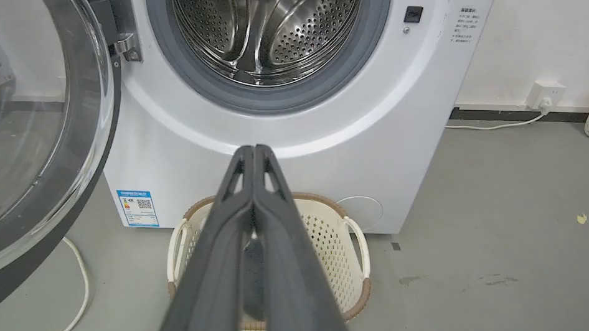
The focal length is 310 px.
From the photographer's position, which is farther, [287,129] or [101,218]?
[101,218]

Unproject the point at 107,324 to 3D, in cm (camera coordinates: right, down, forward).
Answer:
(-33.3, 28.5, 52.5)

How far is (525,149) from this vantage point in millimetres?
1051

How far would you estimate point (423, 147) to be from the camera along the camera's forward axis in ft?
1.804

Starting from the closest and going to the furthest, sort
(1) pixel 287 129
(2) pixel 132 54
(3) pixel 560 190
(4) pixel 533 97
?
1. (2) pixel 132 54
2. (1) pixel 287 129
3. (3) pixel 560 190
4. (4) pixel 533 97

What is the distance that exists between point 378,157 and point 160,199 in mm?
429

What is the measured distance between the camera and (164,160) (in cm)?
53.4

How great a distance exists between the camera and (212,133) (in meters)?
0.523

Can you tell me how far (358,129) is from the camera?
52.2 centimetres

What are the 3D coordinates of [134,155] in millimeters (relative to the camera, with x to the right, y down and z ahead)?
(-291, -17, 523)

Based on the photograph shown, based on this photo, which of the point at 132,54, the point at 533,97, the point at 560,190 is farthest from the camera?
the point at 533,97

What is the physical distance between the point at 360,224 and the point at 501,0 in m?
0.816

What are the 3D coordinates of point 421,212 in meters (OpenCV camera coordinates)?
(0.314, 0.116, 0.804)

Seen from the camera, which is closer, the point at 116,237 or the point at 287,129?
the point at 287,129

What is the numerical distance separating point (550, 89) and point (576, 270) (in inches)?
26.39

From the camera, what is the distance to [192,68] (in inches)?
17.71

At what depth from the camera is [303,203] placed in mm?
601

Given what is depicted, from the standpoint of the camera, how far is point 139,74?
17.57 inches

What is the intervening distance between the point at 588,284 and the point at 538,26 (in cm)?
76.0

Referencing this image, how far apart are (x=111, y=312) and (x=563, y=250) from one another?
967mm

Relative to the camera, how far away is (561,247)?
2.460 feet

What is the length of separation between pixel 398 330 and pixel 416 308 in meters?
0.059
